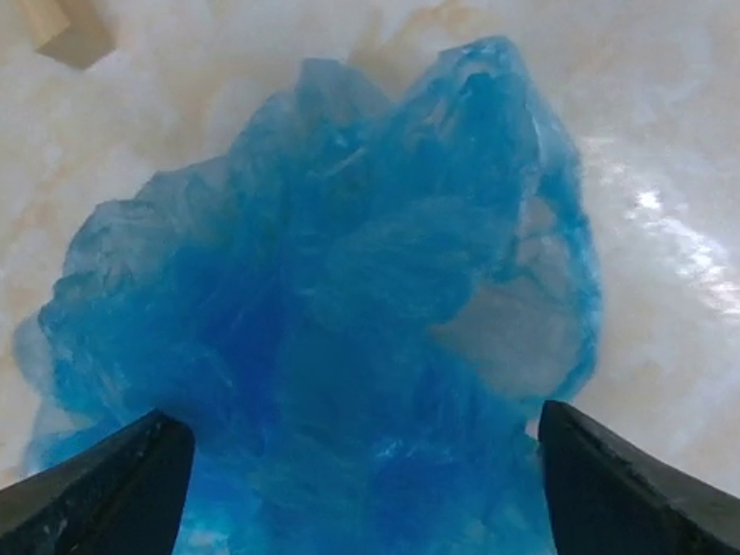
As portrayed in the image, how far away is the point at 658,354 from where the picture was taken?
0.602ft

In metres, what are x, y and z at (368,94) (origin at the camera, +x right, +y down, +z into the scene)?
(0.000, -0.038, 0.153)

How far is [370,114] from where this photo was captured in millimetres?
148

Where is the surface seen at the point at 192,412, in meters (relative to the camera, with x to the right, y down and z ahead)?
(-0.036, 0.027, 0.142)

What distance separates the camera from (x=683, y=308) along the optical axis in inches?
7.15

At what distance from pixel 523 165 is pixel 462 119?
14mm

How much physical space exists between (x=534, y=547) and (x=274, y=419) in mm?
59

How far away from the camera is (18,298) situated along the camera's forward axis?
22.1 centimetres

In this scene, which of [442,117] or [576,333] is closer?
[442,117]

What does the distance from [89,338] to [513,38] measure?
0.127 metres

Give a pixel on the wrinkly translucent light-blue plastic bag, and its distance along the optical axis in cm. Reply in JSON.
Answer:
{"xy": [345, 298], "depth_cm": 13.4}

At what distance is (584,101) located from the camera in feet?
0.605

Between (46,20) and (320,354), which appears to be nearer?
(320,354)

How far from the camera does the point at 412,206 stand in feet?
0.440

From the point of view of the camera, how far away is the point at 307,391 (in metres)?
0.136

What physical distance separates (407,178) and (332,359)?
0.037m

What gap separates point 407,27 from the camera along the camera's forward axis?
7.57 inches
